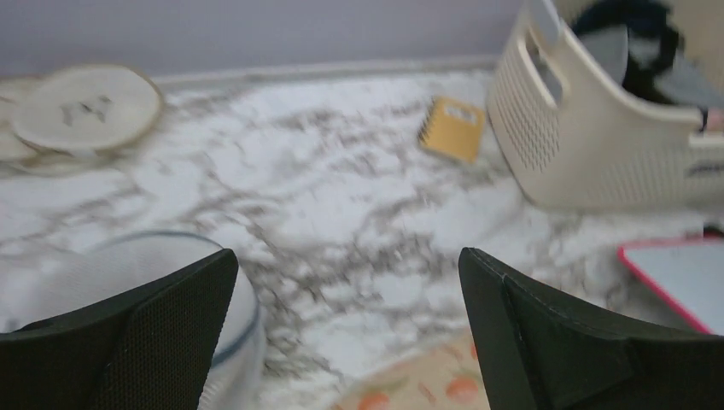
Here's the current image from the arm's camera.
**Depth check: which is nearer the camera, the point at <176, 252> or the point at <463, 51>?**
The point at <176, 252>

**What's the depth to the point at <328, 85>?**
0.573 m

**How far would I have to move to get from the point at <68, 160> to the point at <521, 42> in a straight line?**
0.563 m

